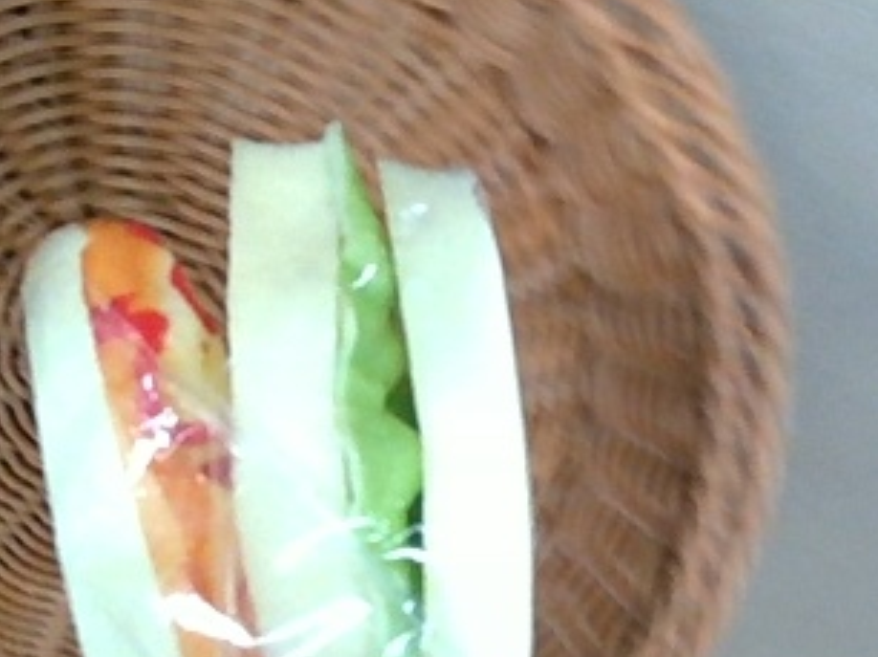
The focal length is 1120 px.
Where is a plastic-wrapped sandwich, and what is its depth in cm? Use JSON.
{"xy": [294, 517], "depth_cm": 11.0}
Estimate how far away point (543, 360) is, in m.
0.278
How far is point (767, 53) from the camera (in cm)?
26.2
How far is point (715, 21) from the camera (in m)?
0.259
